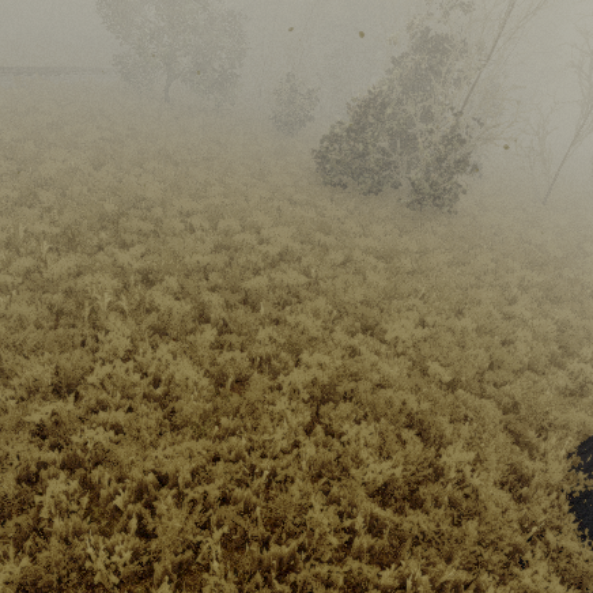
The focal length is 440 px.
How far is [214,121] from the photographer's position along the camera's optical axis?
28582 mm

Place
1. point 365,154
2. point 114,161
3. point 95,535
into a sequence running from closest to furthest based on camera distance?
point 95,535
point 114,161
point 365,154

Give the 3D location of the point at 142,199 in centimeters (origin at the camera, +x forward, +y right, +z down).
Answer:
(1340, -462, -283)

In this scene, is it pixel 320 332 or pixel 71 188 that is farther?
pixel 71 188

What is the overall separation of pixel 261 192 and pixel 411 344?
8647 mm

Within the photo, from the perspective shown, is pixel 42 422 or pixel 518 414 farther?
pixel 518 414

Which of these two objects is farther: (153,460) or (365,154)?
(365,154)

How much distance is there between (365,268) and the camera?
1107cm

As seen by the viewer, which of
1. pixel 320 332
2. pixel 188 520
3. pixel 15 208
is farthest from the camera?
pixel 15 208

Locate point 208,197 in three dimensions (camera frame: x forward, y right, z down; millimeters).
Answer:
(14822, -2905, -3173)

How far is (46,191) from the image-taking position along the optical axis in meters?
13.2

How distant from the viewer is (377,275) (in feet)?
33.7

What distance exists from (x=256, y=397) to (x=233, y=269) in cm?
385

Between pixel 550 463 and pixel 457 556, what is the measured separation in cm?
224

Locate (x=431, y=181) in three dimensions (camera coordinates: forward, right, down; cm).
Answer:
(1639, 489, -407)

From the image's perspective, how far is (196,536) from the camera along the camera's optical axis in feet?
14.2

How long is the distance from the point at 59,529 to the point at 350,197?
15.3m

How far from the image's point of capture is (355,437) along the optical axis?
5.75 m

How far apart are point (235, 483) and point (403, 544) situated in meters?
2.10

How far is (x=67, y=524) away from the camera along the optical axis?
13.4 ft

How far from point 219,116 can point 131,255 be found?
884 inches

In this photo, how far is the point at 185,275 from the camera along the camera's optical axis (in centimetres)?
976
